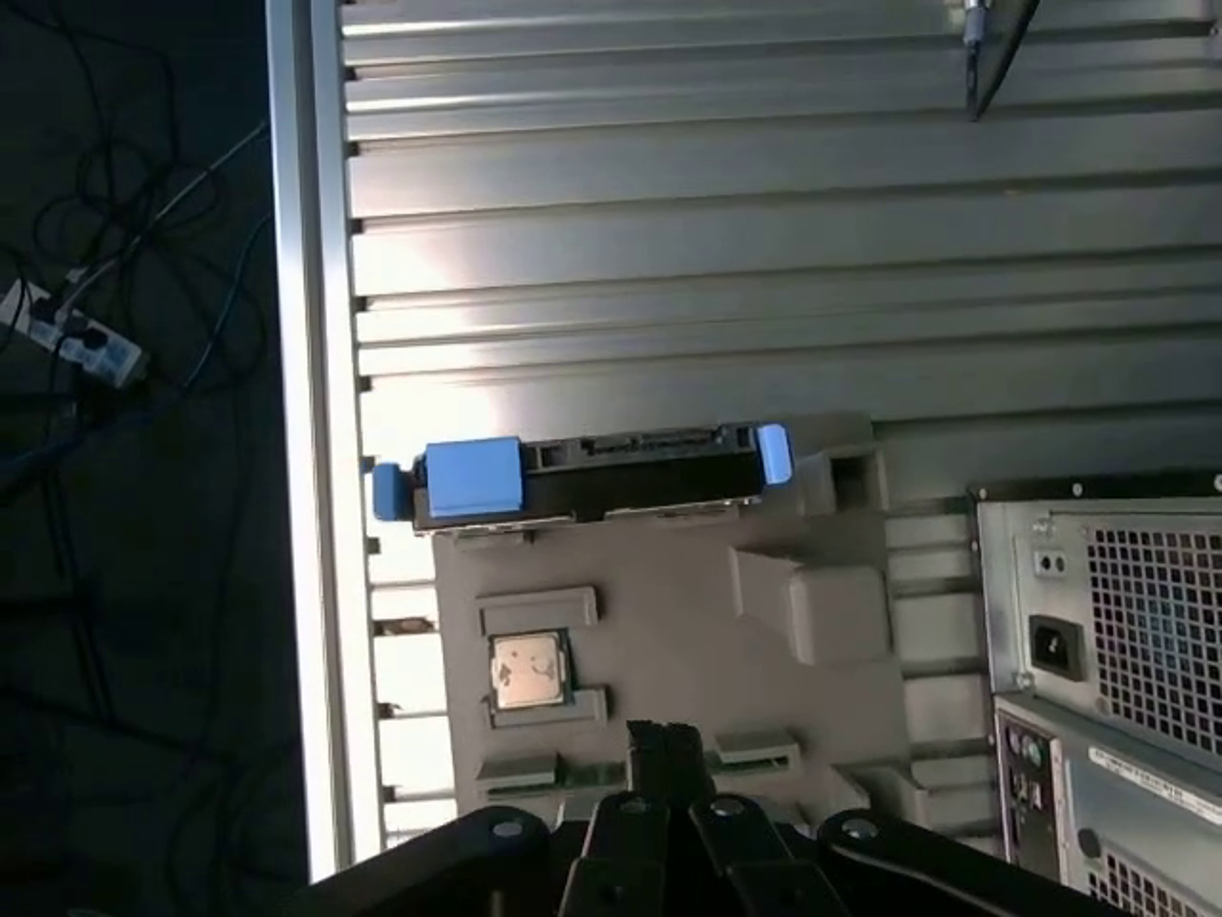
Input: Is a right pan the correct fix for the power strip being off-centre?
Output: No.
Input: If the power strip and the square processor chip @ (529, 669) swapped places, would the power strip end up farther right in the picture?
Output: Yes.
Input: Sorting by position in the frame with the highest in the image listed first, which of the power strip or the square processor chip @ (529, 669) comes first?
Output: The power strip.
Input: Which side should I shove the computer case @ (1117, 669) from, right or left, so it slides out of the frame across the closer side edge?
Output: Left.
